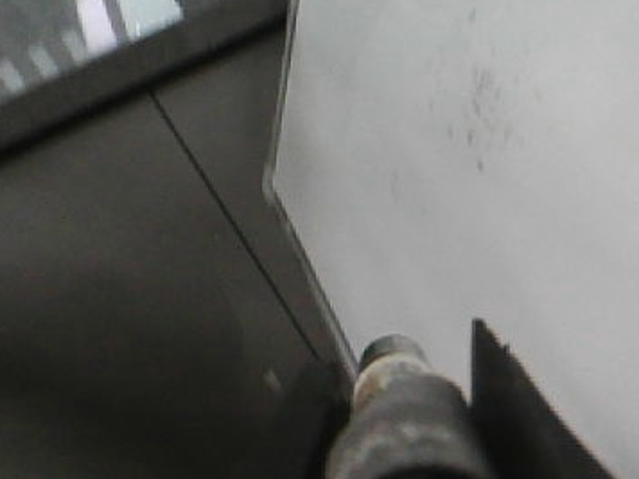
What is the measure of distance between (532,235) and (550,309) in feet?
0.118

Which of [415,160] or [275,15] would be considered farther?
[275,15]

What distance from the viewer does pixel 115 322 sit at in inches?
38.54

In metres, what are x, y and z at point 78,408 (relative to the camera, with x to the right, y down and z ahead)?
(-0.267, 0.186, 1.034)

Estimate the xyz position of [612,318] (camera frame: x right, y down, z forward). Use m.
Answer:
(0.121, 0.033, 0.359)

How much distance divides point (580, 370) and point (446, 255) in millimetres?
132

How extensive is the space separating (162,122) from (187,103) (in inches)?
1.22

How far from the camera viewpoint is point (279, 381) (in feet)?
3.591

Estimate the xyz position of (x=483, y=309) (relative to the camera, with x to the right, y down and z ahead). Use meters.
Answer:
(0.086, 0.037, 0.463)

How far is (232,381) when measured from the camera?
107.4cm

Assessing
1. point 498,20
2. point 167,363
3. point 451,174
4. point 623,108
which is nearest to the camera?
point 623,108

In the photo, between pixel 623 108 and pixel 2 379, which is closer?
pixel 623 108

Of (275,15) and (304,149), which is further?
(275,15)

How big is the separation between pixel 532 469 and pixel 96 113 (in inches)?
31.24

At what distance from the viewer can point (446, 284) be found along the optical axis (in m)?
0.501

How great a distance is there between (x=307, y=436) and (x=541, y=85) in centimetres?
33.3

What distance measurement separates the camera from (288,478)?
8.6 centimetres

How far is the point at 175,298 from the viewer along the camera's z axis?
38.57 inches

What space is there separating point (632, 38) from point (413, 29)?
20.1 centimetres

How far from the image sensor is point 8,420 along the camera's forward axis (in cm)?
101.9

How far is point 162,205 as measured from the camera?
0.909m

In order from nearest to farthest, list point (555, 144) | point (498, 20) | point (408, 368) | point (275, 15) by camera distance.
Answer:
1. point (408, 368)
2. point (555, 144)
3. point (498, 20)
4. point (275, 15)

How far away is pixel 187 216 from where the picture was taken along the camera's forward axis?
3.028ft
